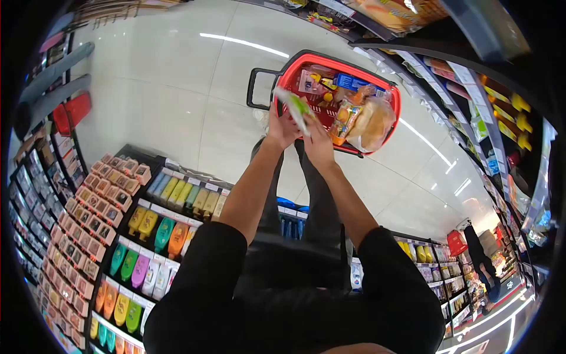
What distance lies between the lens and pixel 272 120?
480mm

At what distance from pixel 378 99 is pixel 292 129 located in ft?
1.07

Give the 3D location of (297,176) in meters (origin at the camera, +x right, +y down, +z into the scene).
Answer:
(0.102, -0.033, 1.518)

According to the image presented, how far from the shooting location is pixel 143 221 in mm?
794

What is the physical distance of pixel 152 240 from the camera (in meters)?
0.84

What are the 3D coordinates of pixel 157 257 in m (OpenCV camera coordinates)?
(-0.655, 0.398, 0.693)

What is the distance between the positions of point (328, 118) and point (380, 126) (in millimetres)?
360

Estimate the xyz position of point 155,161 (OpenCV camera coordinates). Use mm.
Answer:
(-938, -130, 1060)

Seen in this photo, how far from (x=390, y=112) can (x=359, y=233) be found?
1.369 feet

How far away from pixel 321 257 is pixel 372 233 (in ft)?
0.58

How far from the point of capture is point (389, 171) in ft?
4.32

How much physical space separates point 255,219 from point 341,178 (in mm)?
233

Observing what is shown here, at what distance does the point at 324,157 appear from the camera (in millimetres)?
436

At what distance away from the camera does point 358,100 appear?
530 mm

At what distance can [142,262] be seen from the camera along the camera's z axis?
2.124 feet

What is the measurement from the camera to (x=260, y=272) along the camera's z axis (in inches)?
17.60

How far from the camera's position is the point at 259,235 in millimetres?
506
